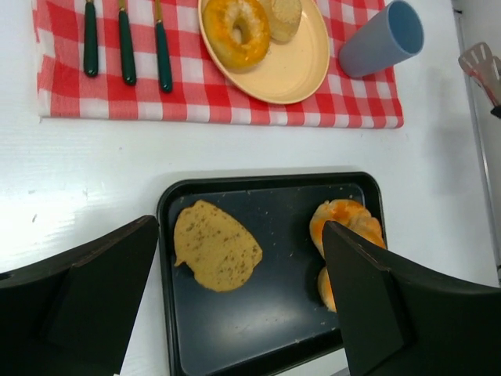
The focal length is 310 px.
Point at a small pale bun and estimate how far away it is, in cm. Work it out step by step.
Position in the image: (326, 299)
Edges: (320, 271), (330, 309)
Apparent span = sqrt((330 - 320)**2 + (309 - 271)**2) = 39 px
Real span ~ 5.1 cm
Distance from the camera = focal length * real span / apparent span = 310 * 5.1 / 39 = 40.5 cm
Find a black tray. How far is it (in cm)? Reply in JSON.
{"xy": [270, 325], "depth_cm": 39.4}
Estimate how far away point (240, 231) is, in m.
0.362
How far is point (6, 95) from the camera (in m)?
0.289
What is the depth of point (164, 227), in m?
0.331
